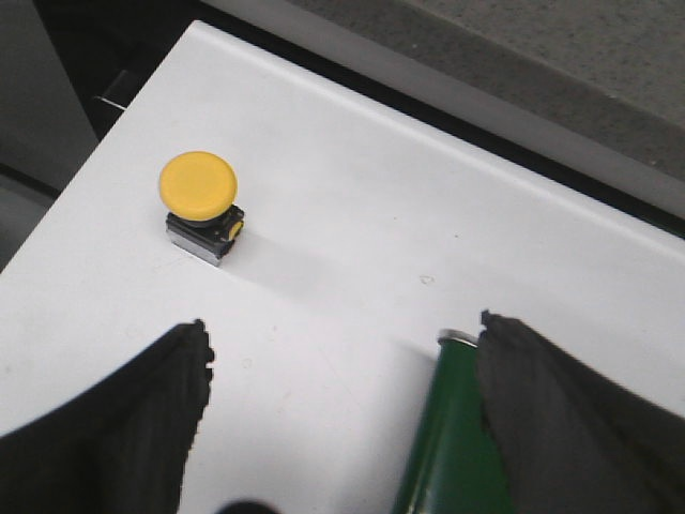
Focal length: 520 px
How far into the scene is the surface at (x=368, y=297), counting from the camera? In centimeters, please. It's 33.1 centimeters away.
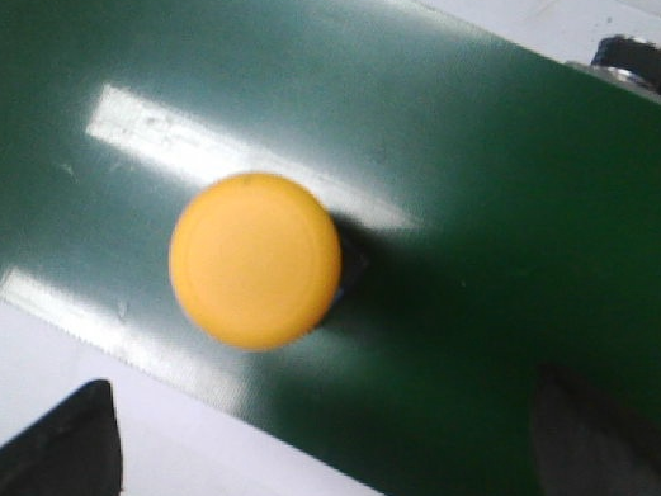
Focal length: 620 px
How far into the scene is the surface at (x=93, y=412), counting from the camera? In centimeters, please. It's 10.1 centimeters away.
